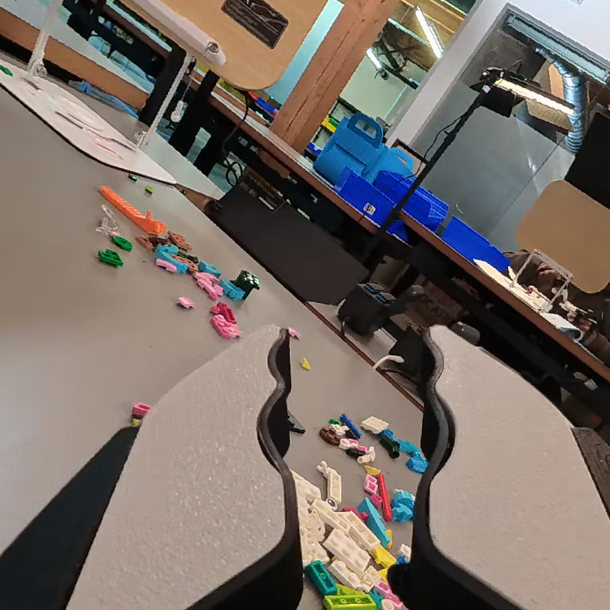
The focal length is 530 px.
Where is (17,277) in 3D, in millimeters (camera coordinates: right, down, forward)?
(-155, -12, 316)

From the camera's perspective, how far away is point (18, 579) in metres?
0.069

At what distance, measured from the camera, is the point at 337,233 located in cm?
207.4

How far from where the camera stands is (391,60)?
4518mm

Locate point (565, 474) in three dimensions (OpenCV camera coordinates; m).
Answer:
(0.041, 0.027, 0.077)

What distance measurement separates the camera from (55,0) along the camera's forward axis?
68.1cm

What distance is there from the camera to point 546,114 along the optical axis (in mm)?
1690

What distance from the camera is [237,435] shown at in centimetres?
9.2

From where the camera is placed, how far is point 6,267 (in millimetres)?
320

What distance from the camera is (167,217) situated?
1.962 ft

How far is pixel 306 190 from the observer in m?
2.229
